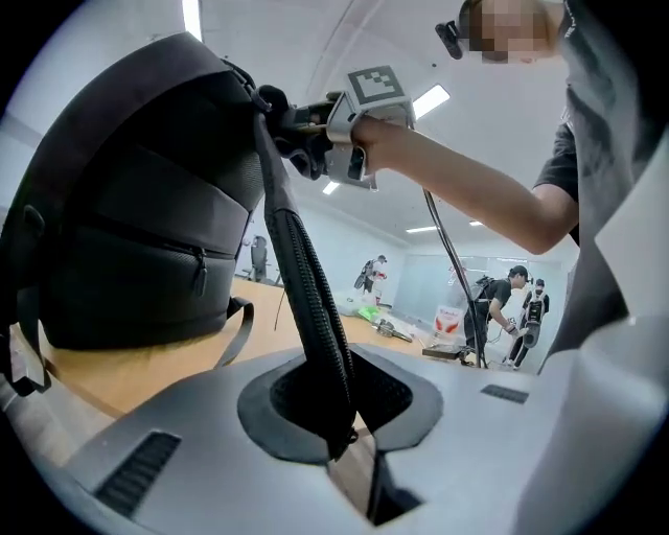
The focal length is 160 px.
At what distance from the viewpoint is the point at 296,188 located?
4472mm

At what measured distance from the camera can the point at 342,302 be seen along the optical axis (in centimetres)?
67.8

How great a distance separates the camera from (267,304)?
20.52 inches

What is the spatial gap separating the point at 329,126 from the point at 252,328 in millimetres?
392

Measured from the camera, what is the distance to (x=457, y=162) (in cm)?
14.1

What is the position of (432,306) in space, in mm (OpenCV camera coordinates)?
(3183, 1305, 4633)

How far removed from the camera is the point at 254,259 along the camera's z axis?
2213 mm

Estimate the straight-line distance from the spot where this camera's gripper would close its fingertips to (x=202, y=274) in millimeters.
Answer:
198

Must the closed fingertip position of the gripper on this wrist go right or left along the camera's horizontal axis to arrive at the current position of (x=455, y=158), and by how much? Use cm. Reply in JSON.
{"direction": "right", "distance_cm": 13.6}

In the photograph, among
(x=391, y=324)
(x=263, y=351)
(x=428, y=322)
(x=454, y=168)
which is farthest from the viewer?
(x=428, y=322)

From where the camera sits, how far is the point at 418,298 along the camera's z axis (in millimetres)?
5129

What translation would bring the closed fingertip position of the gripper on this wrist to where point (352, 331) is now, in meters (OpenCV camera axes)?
(0.049, 0.156, 0.377)

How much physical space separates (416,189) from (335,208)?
2.546m

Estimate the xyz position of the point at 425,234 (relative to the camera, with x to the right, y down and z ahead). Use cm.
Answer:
(343.4, -123.0, 544.1)

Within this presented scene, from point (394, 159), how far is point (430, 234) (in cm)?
627.7

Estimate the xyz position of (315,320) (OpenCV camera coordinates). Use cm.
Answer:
(-0.9, 2.5, 7.1)

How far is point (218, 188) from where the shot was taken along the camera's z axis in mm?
174

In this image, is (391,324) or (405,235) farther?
(405,235)

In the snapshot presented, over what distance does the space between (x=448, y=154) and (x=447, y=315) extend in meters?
0.469

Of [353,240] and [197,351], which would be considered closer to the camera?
[197,351]

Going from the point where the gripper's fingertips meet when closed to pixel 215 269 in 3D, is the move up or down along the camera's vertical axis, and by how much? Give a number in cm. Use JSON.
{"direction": "up", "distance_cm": 5.0}

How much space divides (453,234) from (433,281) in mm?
1759

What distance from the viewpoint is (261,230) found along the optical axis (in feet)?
13.842

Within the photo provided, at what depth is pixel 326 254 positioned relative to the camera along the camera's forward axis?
16.334 feet

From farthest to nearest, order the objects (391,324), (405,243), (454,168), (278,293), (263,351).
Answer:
(405,243), (278,293), (391,324), (263,351), (454,168)

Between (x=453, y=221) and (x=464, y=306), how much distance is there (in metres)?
5.428

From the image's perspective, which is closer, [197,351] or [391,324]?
[197,351]
